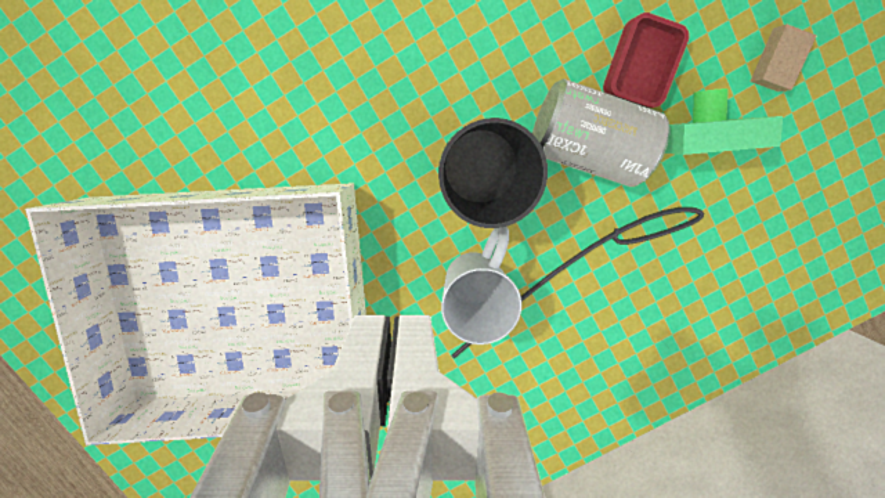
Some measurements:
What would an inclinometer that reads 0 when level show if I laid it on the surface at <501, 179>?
0 deg
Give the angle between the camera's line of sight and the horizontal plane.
77 deg
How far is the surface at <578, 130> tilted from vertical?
80 deg
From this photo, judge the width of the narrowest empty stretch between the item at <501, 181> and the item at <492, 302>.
11 millimetres
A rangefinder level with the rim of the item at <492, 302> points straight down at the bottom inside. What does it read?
89 millimetres
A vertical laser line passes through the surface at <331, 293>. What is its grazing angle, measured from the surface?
90 deg
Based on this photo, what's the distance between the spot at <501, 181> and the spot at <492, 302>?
131 millimetres
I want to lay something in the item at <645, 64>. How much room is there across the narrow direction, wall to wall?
48 millimetres
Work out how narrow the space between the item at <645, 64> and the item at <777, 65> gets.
87 millimetres
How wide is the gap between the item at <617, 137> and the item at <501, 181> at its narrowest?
7 millimetres
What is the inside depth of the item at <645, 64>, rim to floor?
18 millimetres
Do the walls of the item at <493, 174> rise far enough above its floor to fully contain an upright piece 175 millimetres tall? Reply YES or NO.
NO
